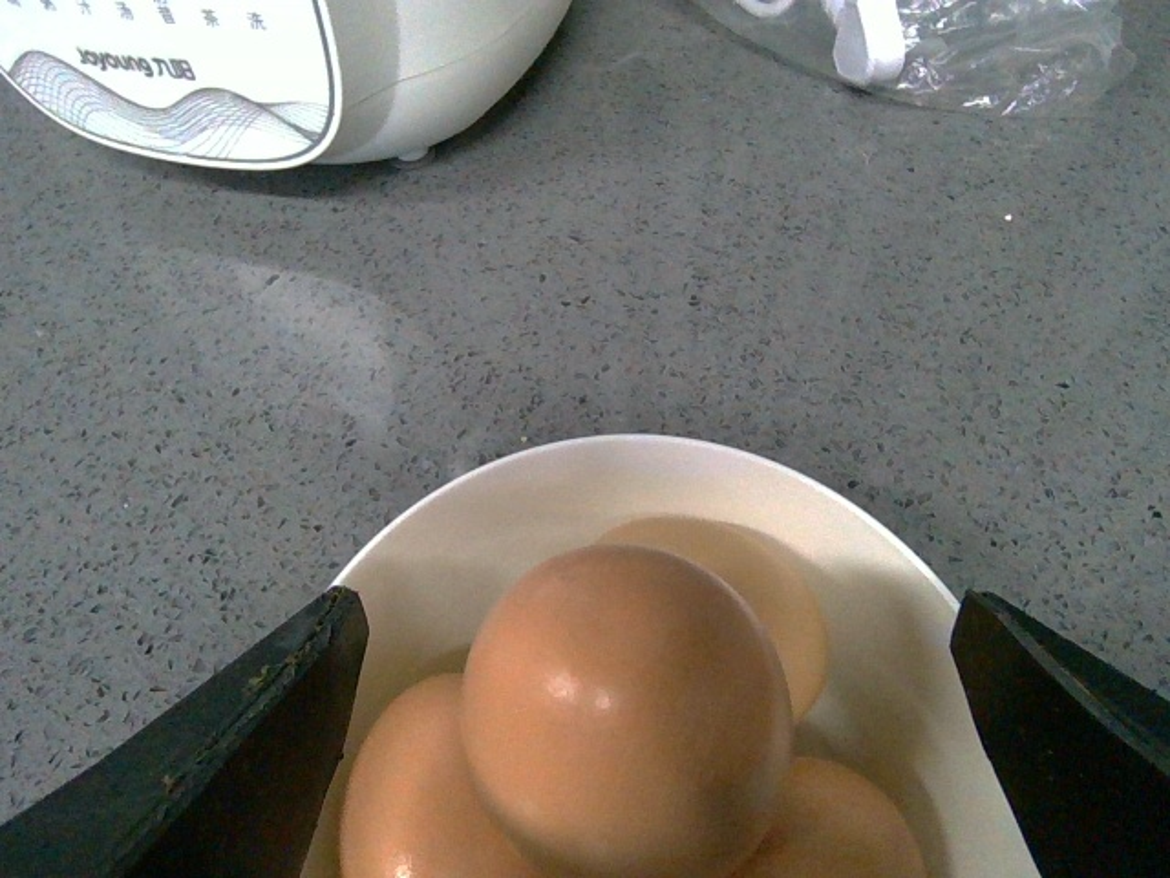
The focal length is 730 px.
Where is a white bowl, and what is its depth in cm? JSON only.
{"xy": [538, 503], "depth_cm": 14.3}
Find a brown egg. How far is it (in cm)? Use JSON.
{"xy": [627, 714], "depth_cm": 8.0}
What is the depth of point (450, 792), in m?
0.110
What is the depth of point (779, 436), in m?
0.201
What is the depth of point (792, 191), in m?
0.265
